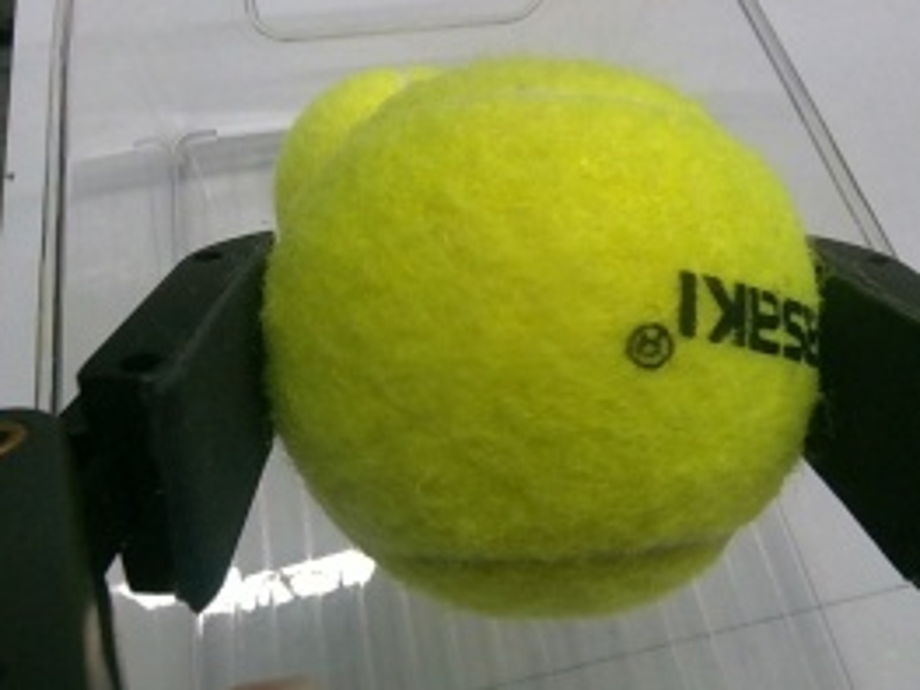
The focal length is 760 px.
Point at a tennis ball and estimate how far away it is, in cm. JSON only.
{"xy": [540, 309], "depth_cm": 7.7}
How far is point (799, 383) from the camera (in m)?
0.090
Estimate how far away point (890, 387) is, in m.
0.087
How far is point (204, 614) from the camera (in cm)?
17.7
